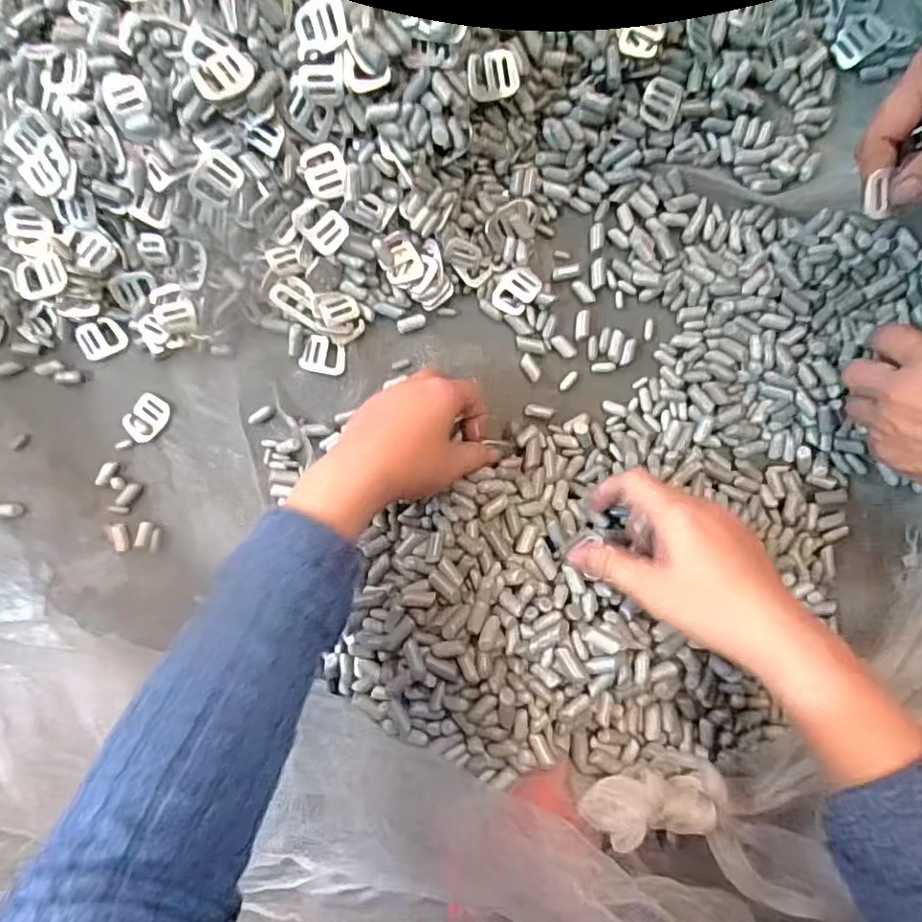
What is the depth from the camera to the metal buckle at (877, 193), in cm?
31.6
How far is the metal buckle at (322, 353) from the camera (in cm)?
41.9
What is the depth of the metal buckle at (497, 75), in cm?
36.2
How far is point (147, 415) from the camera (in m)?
0.425
